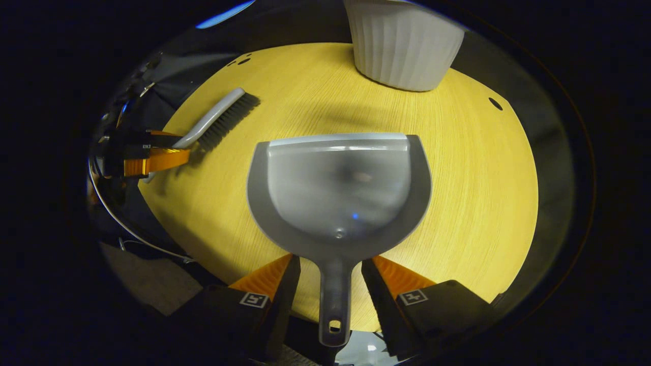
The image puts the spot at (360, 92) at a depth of 22.7 centimetres.
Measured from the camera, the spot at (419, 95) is 21.5 centimetres away.
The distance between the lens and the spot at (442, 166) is 18.3 centimetres.
